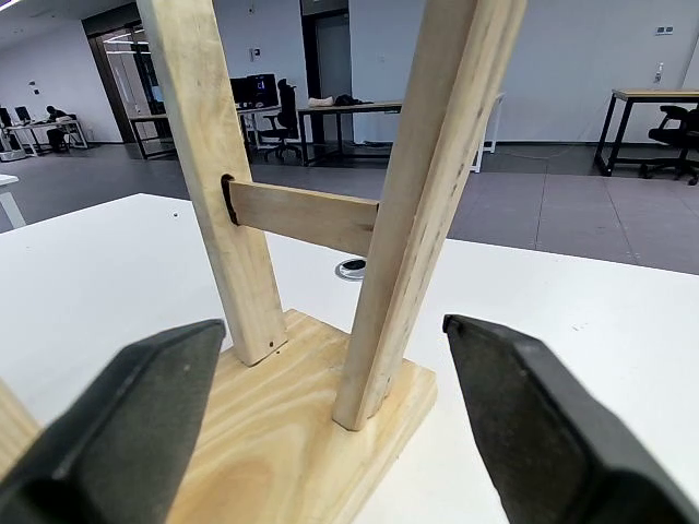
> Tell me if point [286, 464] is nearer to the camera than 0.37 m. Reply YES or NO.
YES
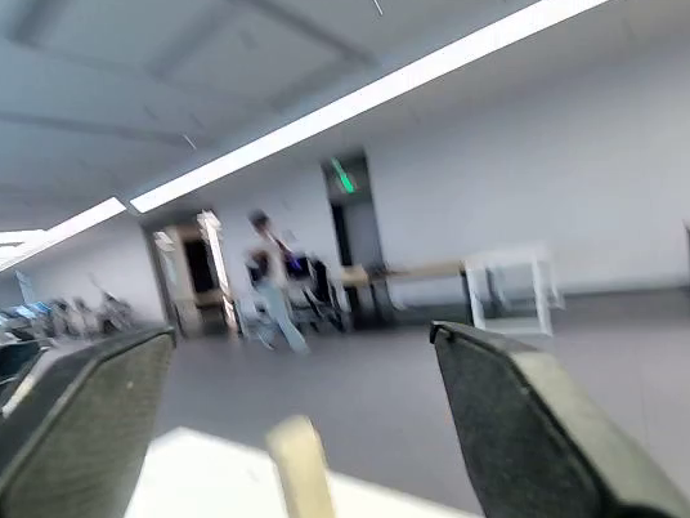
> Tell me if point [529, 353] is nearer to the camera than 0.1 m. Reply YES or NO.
YES
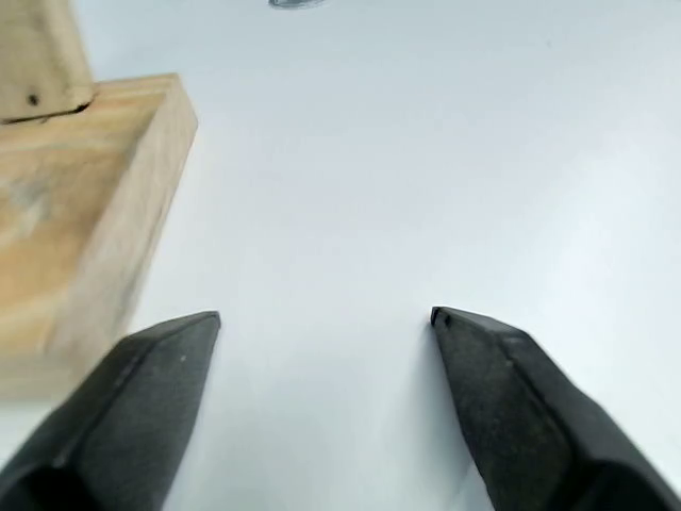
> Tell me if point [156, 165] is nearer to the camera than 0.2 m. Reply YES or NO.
YES
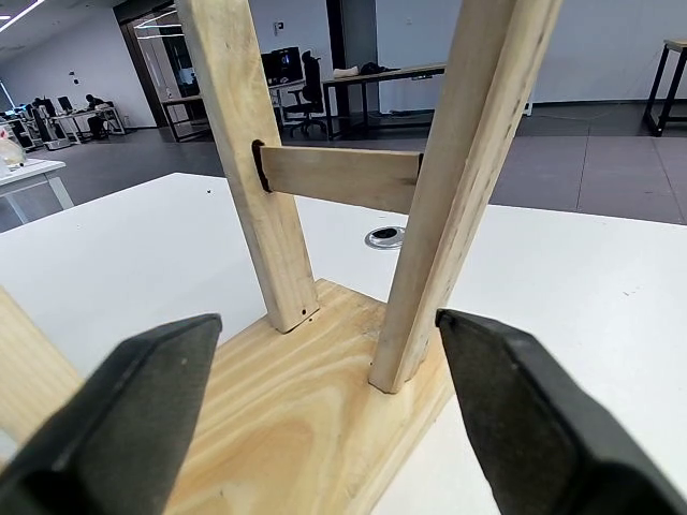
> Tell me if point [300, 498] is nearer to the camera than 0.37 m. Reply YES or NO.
YES
